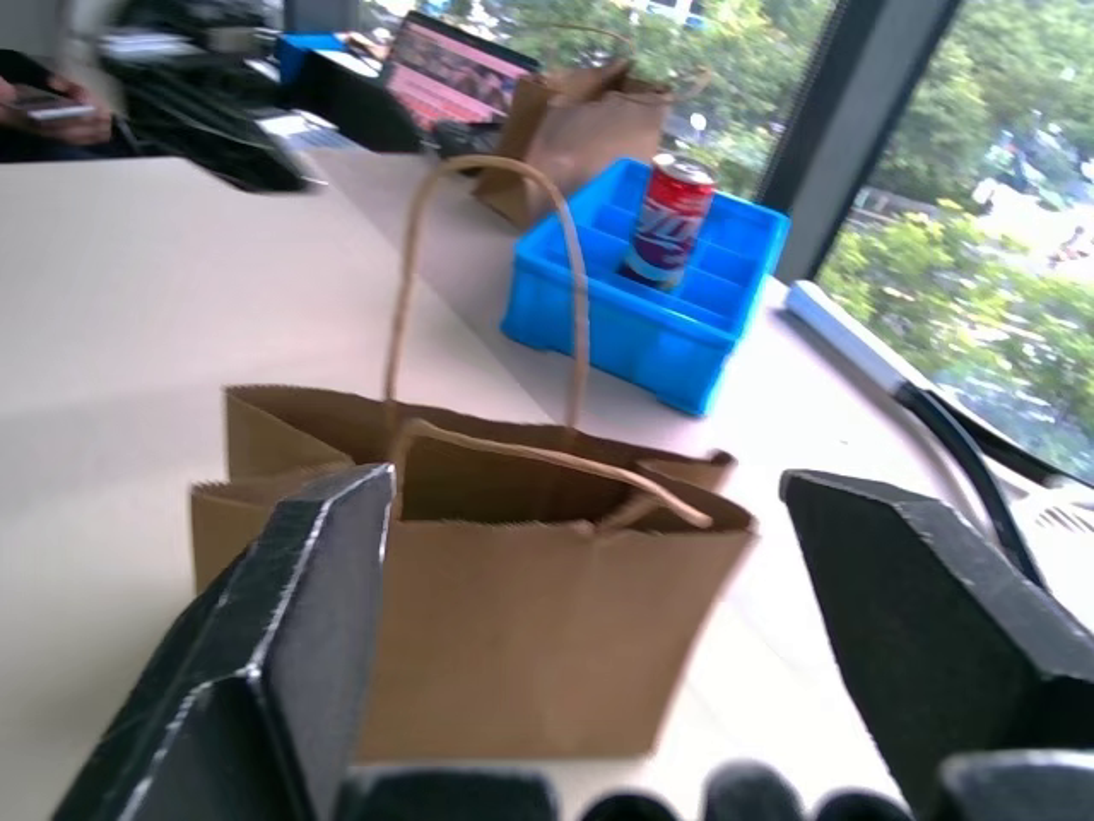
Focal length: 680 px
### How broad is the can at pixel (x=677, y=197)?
roughly 4.8 cm

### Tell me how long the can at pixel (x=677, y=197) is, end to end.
roughly 10.0 cm

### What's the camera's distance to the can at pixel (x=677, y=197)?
roughly 52.0 cm

